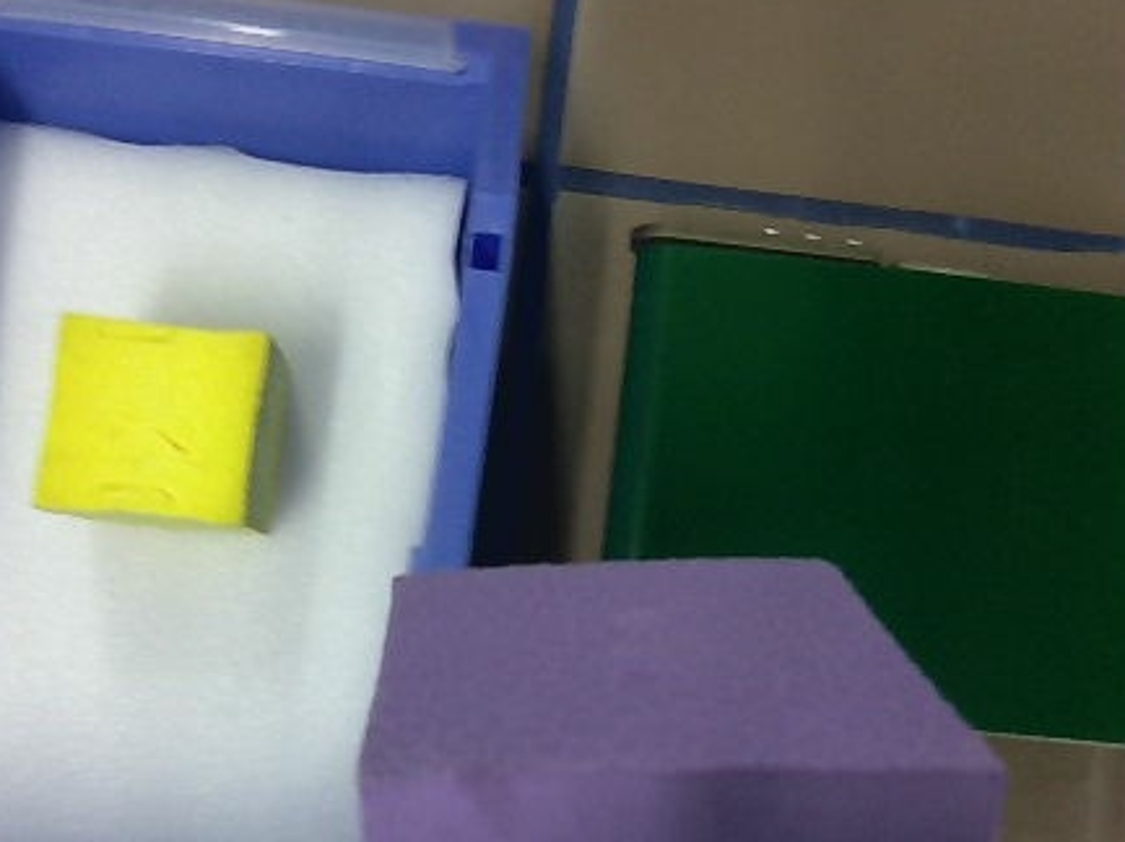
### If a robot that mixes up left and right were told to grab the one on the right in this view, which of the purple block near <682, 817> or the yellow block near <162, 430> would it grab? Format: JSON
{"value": "the yellow block"}

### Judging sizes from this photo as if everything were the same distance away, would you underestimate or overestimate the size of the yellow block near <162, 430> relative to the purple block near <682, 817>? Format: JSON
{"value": "underestimate"}

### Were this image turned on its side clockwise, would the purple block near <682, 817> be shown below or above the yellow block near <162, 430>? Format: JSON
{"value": "below"}

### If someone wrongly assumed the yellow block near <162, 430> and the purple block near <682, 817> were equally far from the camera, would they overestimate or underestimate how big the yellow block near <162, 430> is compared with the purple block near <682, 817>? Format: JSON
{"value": "underestimate"}

